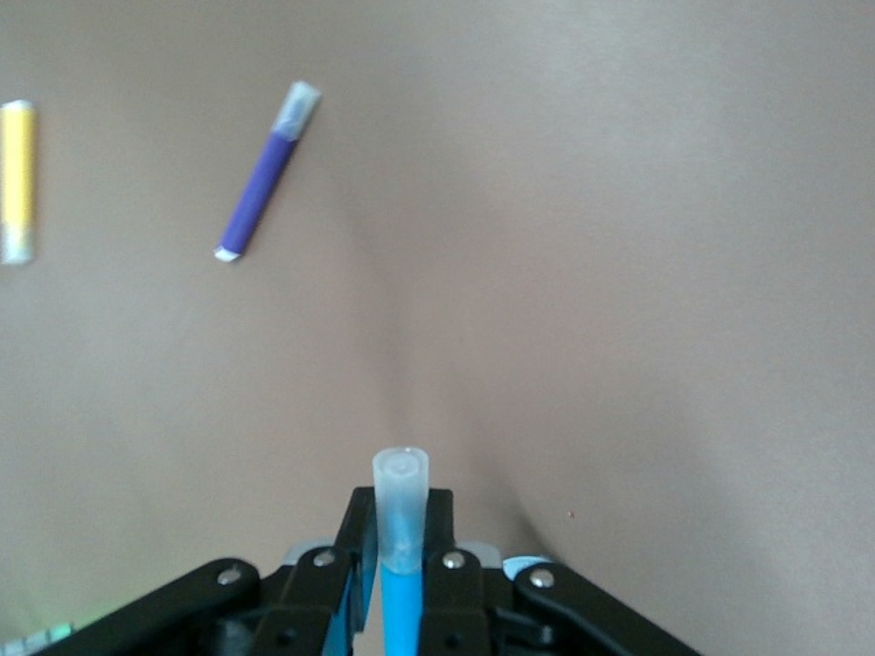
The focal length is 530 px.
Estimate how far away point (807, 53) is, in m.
0.256
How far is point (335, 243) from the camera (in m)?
0.357
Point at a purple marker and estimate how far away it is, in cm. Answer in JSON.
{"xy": [302, 99], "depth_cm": 34.5}
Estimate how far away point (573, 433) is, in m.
0.317
